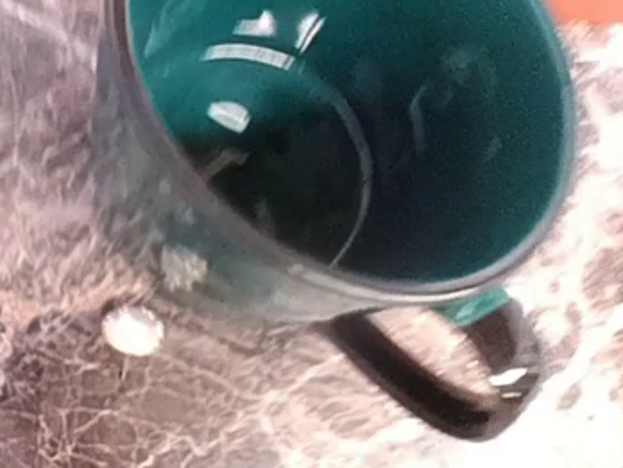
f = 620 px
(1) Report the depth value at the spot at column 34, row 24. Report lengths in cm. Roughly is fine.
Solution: 16 centimeters.
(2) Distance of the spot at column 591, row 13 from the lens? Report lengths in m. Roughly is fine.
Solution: 0.24 meters.
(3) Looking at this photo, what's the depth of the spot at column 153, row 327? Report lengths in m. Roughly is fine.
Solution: 0.15 meters.
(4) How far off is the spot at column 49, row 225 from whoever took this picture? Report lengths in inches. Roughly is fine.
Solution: 6 inches.
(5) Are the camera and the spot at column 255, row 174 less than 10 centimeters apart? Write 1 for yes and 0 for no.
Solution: 0
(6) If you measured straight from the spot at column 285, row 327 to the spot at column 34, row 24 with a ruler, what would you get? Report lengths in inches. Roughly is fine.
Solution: 4 inches.
